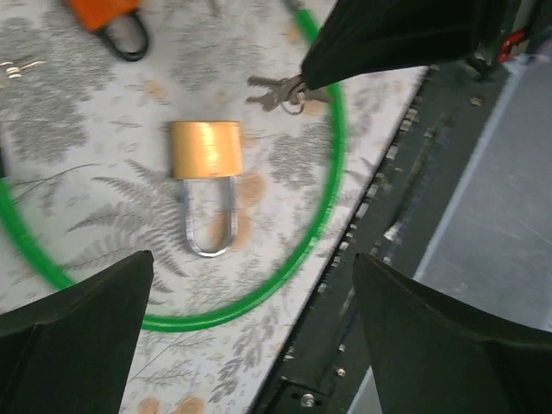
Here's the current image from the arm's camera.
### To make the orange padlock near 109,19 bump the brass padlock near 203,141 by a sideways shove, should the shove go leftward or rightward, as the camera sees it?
rightward

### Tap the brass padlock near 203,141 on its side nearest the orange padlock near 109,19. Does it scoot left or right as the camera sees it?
right

